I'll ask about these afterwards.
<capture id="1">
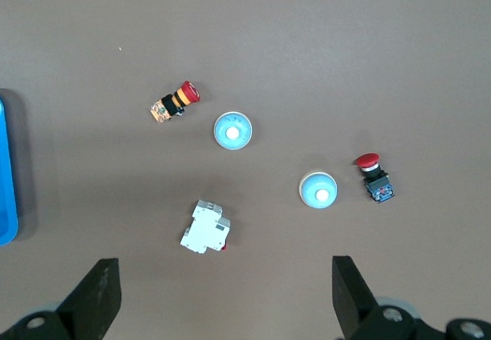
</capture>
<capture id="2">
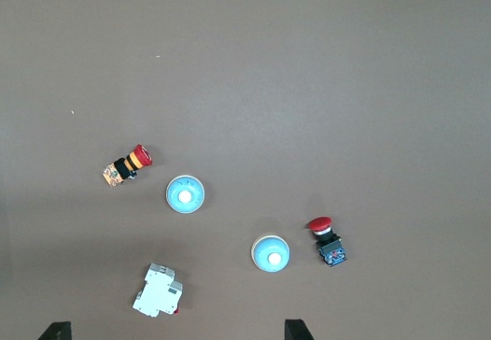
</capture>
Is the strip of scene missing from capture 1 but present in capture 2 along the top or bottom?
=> Top
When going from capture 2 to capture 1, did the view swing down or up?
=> Down
